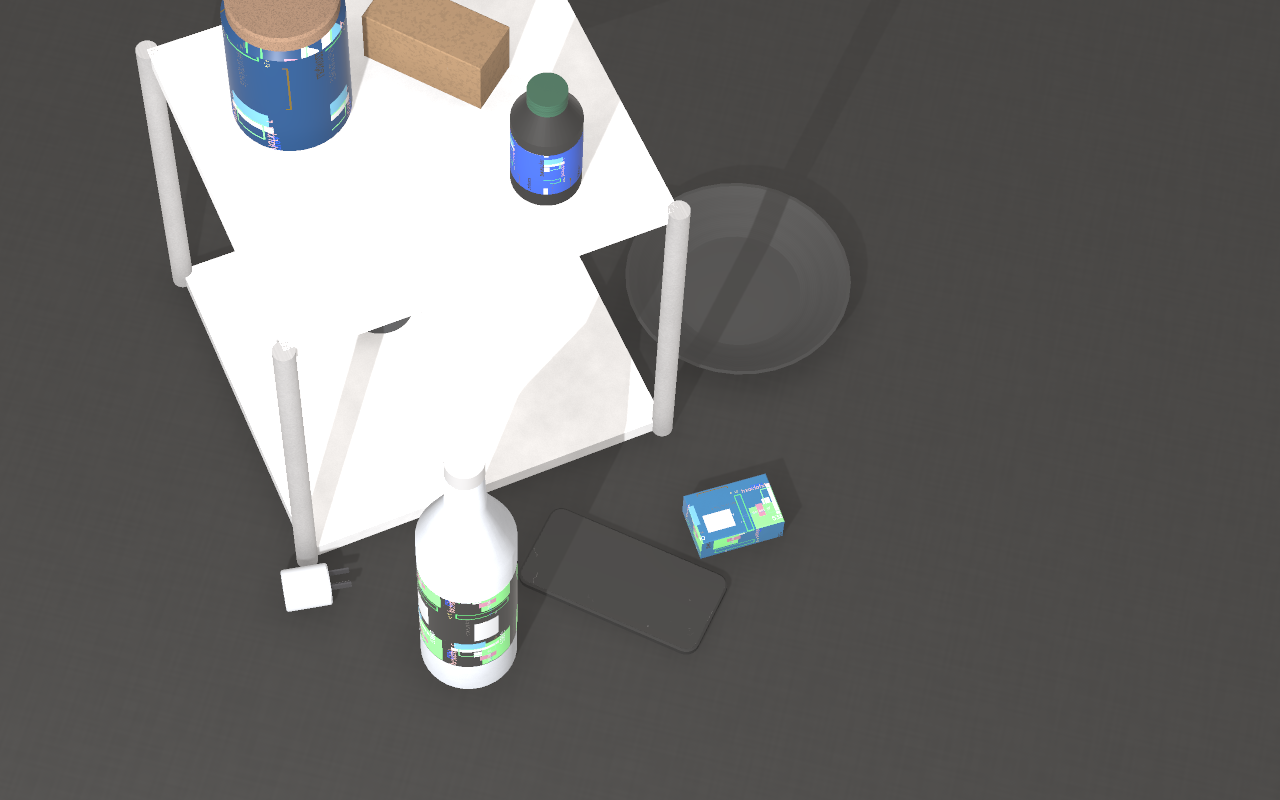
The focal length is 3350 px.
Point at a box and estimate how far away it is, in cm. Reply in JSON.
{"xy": [733, 515], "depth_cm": 267.7}
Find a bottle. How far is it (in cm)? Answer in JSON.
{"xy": [467, 577], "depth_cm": 246.0}
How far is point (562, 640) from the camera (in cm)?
264.7
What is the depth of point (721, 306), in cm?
280.1
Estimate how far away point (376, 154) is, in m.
2.480
